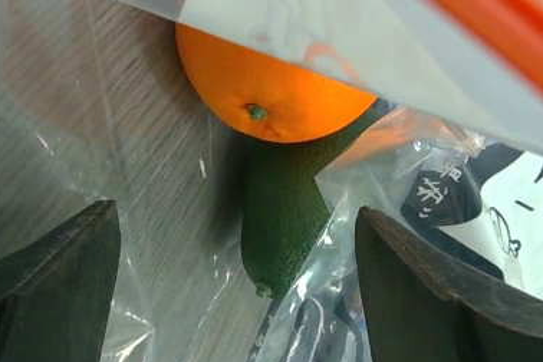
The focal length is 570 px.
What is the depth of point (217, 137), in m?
0.23
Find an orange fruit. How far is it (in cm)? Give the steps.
Position in the image: (267, 98)
Opposite edges: (184, 68), (344, 126)
Size in pixels = sqrt((344 - 184)**2 + (126 - 68)**2) = 170 px
Real size ~ 5.8 cm
Depth = focal length * real size / size in pixels = 570 * 5.8 / 170 = 19.4 cm
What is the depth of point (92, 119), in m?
0.17
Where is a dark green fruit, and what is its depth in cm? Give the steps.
Position in the image: (288, 214)
Opposite edges: (250, 160), (322, 199)
Size in pixels = sqrt((322 - 250)**2 + (199 - 160)**2) = 82 px
Real size ~ 3.3 cm
Depth = focal length * real size / size in pixels = 570 * 3.3 / 82 = 22.9 cm
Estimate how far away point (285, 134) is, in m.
0.20
